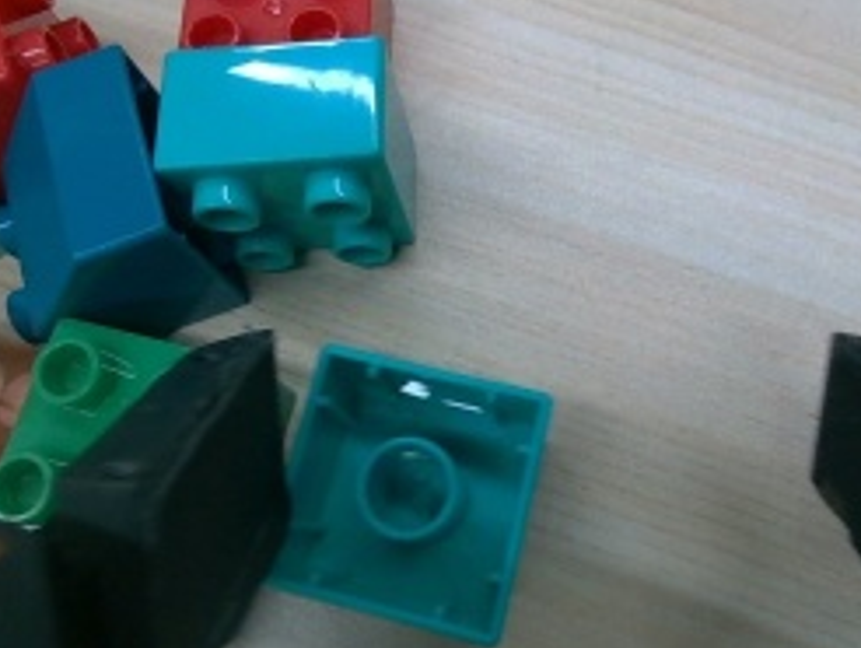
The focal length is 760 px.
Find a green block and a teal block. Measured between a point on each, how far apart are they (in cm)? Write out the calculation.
Green block: pixel (99, 366), depth ≈ 10.3 cm
Teal block: pixel (285, 155), depth ≈ 10.1 cm
Offset in the image plane ≈ 3.8 cm
Depth offset = 10.3 − 10.1 = 0.2 cm
Distance = √(offset in the image plane² + depth offset²) = √(3.8² + 0.2²) = 3.8 cm
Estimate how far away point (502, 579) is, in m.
0.10
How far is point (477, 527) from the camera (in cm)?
10.3
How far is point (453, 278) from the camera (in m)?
0.13
